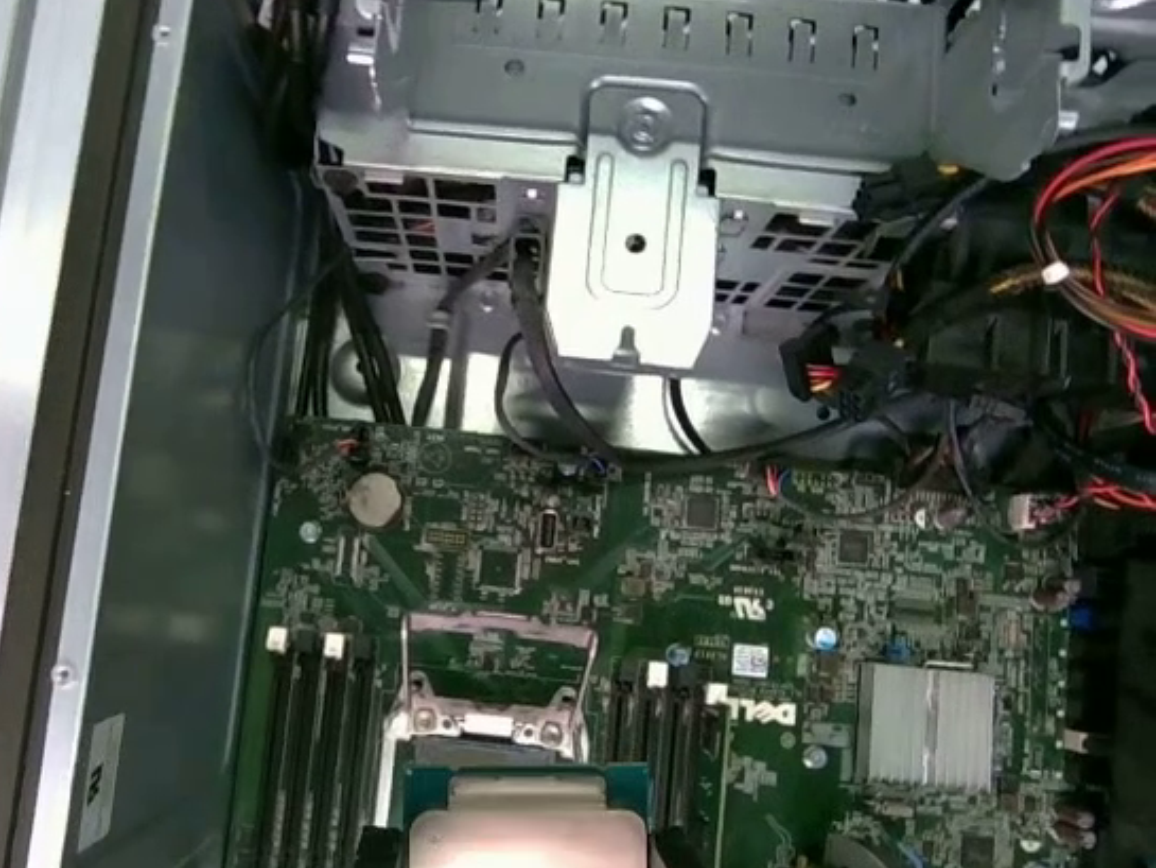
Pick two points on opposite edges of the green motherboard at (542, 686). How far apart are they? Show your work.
True span ≈ 30.0 cm
Opposite edges: (249, 671), (1061, 714)
Apparent span = √((1061 - 249)² + (714 - 671)²) = 813 px
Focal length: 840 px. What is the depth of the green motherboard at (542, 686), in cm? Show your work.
Distance = focal length × true span / apparent span = 840 × 30.0 / 813 = 31.0 cm
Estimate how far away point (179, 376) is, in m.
0.209
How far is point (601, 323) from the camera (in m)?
0.241
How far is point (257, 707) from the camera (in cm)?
31.1
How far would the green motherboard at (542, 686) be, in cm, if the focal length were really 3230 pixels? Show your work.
Distance = focal length × true span / apparent span = 3230 × 30.0 / 813 = 119.2 cm
